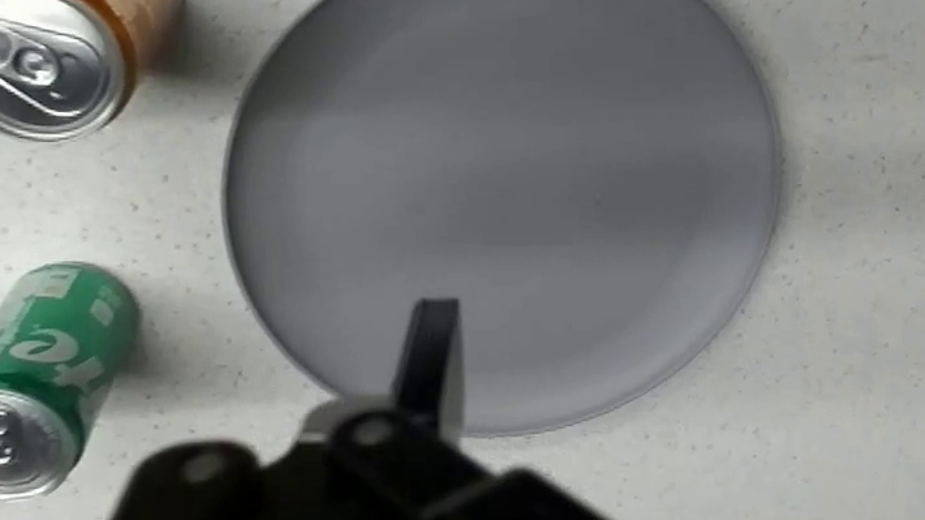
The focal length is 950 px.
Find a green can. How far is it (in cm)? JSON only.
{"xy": [24, 394], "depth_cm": 35.4}
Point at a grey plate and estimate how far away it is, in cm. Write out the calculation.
Pixel: (504, 140)
Opposite edges: (242, 99), (762, 255)
Size in pixels = √((762 − 242)² + (255 − 99)²) = 543 px
Physical size ≈ 26.6 cm
Depth = focal length × physical size ÷ size in pixels = 950 × 26.6 ÷ 543 = 46.5 cm
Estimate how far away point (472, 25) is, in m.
0.42
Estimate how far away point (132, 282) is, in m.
0.45
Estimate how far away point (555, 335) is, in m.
0.50
